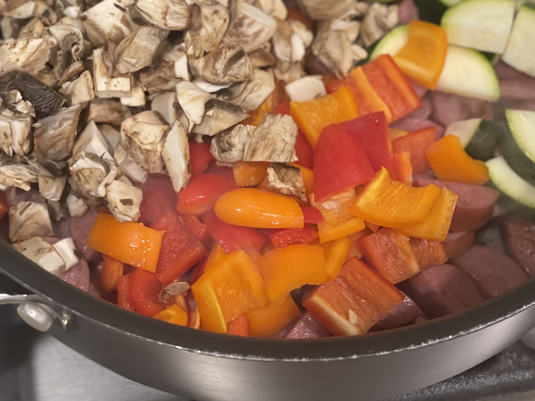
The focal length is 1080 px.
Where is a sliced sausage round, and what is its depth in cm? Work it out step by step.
Location: (444, 290)
Endpoints: (408, 286), (483, 298)
Size in pixels = √((483 - 408)² + (298 - 286)²) = 76 px
True size ≈ 2.6 cm
Depth = focal length × true size / size in pixels = 1080 × 2.6 / 76 = 36.9 cm
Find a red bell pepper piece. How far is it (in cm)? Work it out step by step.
Location: (339, 162)
Endpoints: (333, 196), (342, 125)
Size in pixels = √((342 - 333)² + (196 - 125)²) = 72 px
True size ≈ 2.5 cm
Depth = focal length × true size / size in pixels = 1080 × 2.5 / 72 = 37.5 cm
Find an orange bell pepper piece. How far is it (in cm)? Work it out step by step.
Location: (258, 209)
Endpoints: (214, 205), (303, 215)
Size in pixels = √((303 - 214)² + (215 - 205)²) = 90 px
True size ≈ 3.1 cm
Depth = focal length × true size / size in pixels = 1080 × 3.1 / 90 = 37.2 cm
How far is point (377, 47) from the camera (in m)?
0.442
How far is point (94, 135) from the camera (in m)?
0.390
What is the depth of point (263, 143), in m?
0.383
